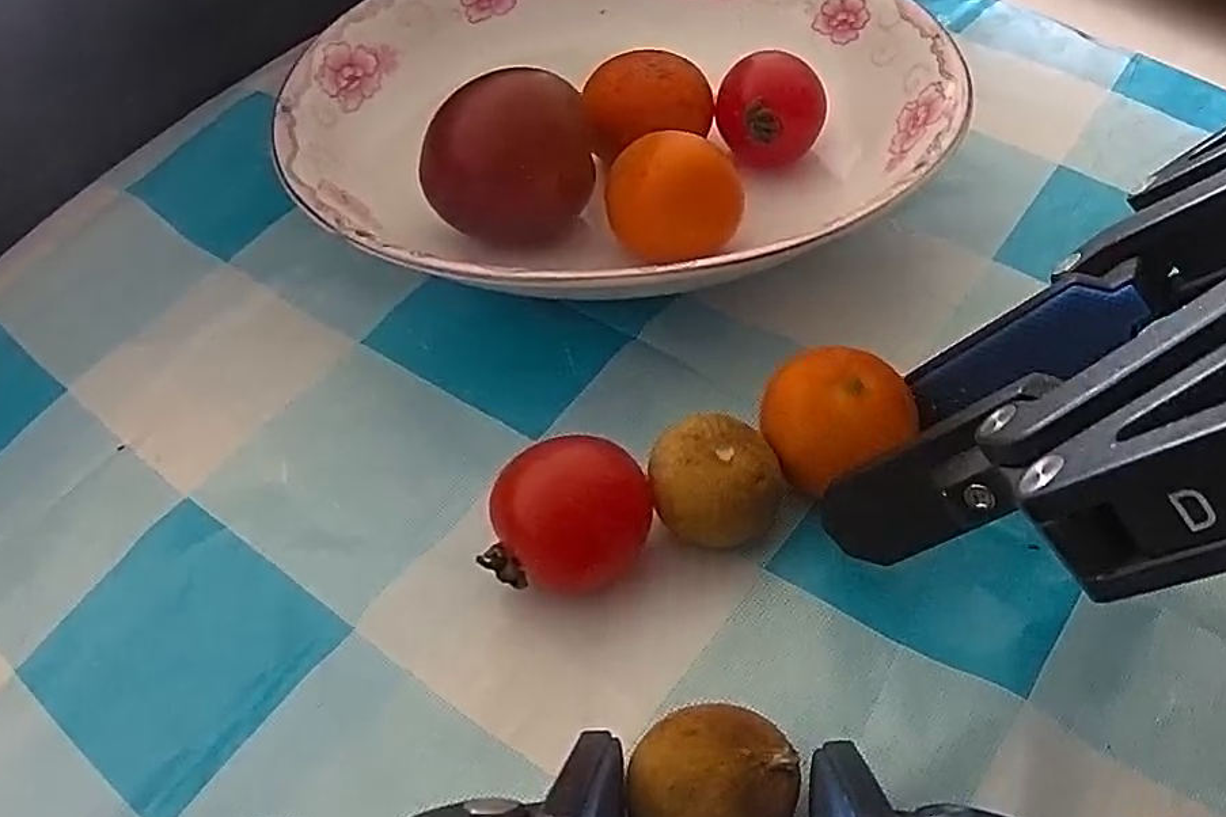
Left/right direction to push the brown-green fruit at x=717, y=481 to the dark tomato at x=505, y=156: left.
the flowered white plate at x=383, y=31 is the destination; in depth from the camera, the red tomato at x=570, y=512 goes farther
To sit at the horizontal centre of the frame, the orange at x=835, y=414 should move left.
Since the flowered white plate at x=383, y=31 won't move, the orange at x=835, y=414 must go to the left in the image to meet it.
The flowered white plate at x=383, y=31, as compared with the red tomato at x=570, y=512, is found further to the left in the image.
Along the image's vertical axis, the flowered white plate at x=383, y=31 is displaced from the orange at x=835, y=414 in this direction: up.
